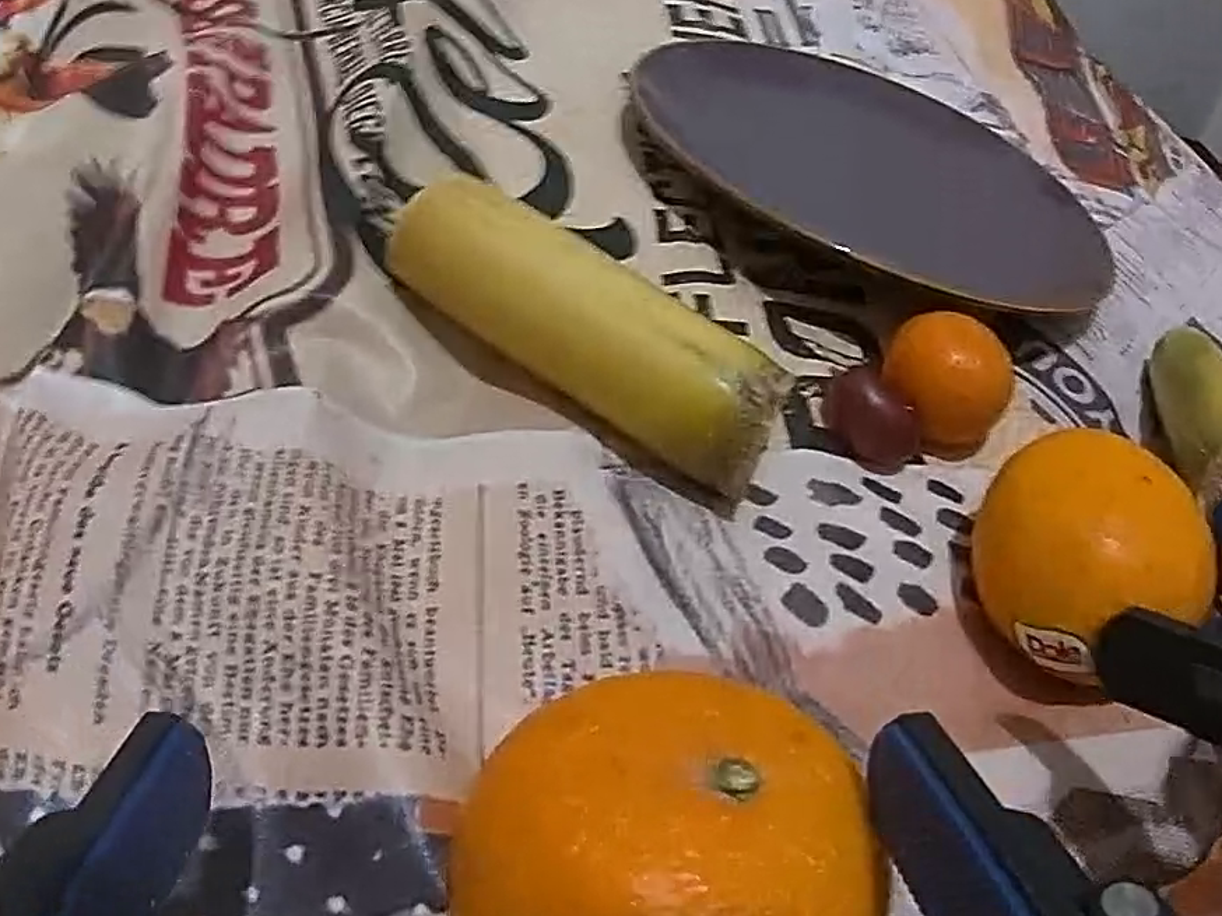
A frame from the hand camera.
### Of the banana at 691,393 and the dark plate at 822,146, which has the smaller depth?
The closer one is the banana.

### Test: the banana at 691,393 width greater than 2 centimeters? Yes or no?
Yes

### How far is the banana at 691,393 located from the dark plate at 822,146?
About 18.6 centimeters, straight-line.

